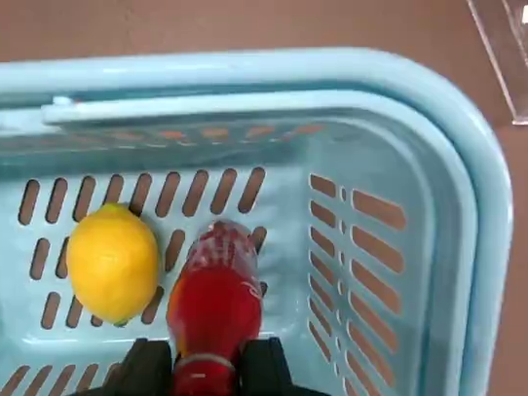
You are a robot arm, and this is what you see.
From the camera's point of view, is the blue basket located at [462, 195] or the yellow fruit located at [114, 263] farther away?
the yellow fruit

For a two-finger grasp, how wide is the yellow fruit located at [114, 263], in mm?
73 mm

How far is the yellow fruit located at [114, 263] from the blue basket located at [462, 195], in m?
0.20 m

